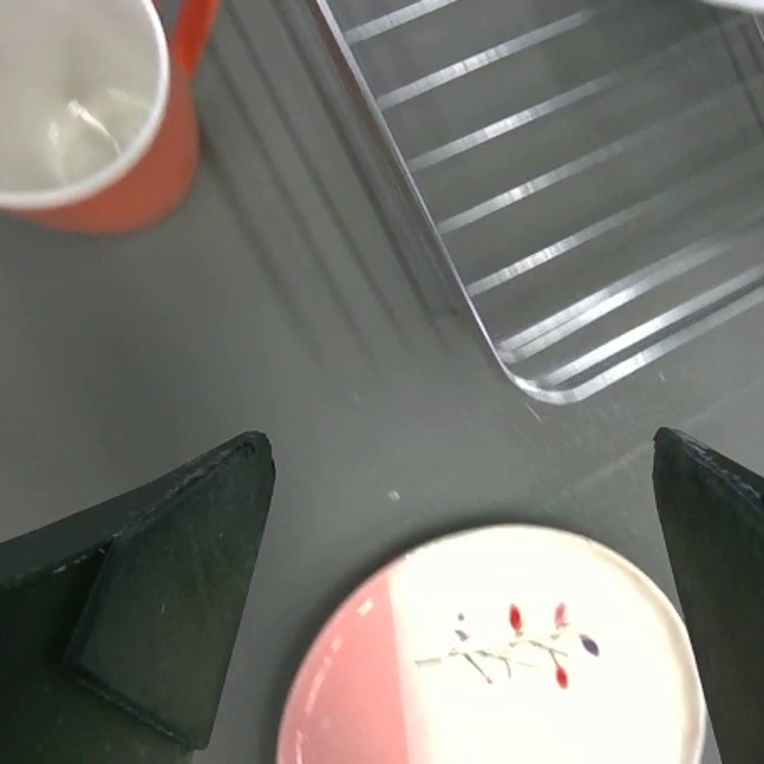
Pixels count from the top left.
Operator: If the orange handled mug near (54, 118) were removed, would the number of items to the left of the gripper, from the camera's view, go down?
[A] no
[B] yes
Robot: [B] yes
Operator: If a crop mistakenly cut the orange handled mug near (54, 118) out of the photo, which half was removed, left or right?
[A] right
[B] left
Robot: [B] left
